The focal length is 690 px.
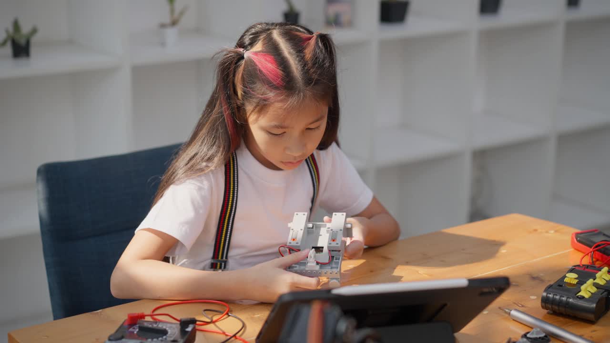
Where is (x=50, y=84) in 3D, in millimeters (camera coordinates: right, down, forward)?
(-858, -293, 2340)

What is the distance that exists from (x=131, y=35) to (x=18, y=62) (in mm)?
472

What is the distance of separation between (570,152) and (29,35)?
2.62 metres

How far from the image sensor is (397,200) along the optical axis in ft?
10.4

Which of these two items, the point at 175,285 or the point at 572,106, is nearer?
the point at 175,285

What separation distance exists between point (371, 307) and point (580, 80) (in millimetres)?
2865

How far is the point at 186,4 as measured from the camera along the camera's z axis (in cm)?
251

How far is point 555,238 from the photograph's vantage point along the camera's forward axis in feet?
5.09

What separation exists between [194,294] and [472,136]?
189cm

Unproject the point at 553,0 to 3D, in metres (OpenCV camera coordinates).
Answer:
(1.06, -0.73, 2.97)

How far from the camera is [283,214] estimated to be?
153cm

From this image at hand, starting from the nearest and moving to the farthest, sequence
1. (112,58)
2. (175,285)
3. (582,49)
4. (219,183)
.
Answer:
(175,285) → (219,183) → (112,58) → (582,49)

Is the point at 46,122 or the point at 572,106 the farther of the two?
the point at 572,106

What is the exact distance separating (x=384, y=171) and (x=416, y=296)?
2.21 m

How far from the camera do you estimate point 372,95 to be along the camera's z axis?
2.58 m

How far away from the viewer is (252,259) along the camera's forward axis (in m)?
1.48

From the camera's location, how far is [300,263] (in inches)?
47.6

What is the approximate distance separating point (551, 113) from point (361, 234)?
192 centimetres

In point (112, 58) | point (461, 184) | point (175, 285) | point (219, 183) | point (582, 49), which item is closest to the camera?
point (175, 285)

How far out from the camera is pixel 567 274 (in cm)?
124

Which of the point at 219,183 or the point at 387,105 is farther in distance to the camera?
the point at 387,105

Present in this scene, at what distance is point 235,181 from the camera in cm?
145

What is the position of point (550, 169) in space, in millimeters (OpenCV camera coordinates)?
(1099, -10, 3107)
